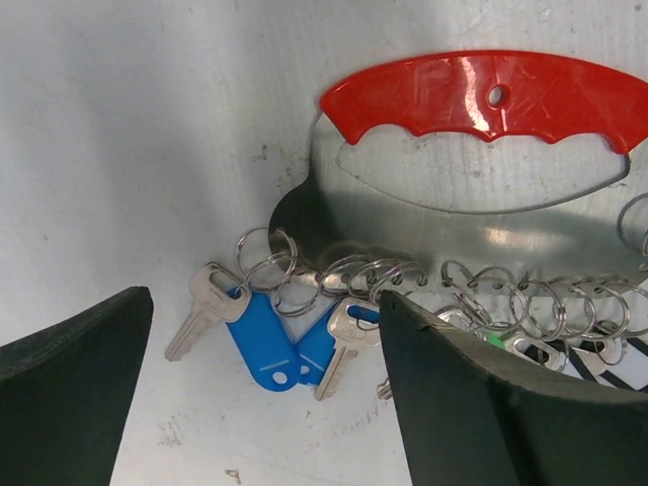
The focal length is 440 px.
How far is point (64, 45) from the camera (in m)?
0.148
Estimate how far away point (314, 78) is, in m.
0.149
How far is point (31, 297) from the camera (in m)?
0.184
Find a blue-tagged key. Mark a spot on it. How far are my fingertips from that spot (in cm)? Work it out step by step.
Where the fingertips would meet: pixel (263, 298), depth ≈ 14.9 cm
Blue-tagged key: pixel (258, 333), depth ≈ 18.0 cm
Forward = object depth − fingertip depth = 18.0 − 14.9 = 3.1 cm
Right of the fingertips ≈ -0.3 cm
Down from the fingertips ≈ 1.8 cm
Total distance = √(forward² + right² + down²) = √(3.1² + (-0.3)² + 1.8²) = 3.6 cm
